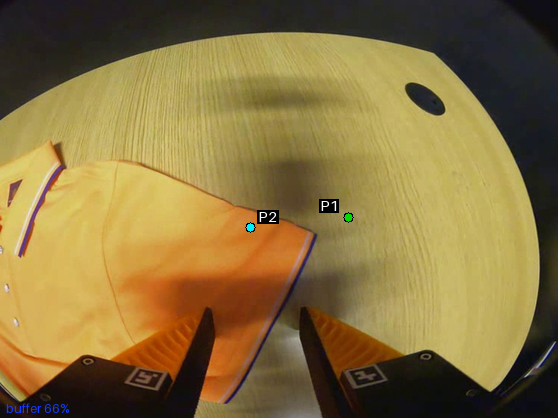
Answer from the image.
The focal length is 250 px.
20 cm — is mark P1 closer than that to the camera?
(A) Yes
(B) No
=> (A)
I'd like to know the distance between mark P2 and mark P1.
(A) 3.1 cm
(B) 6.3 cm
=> (B)
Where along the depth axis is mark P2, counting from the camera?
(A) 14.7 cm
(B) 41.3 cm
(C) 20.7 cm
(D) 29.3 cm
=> (A)
